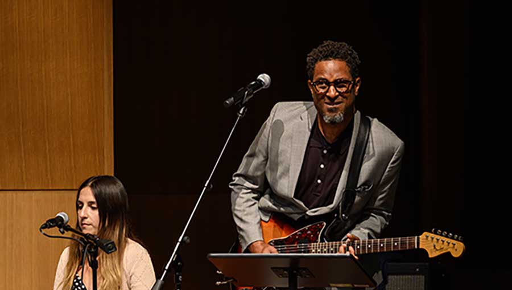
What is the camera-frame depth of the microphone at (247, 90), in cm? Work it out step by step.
Edge pixels: (226, 107), (270, 76)
Real span across the view ≈ 25.7 cm
Apparent span = √((270 − 226)² + (107 − 76)²) = 54 px
Focal length ≈ 1580 px
Distance = focal length × real span ÷ apparent span = 1580 × 25.7 ÷ 54 = 752.0 cm
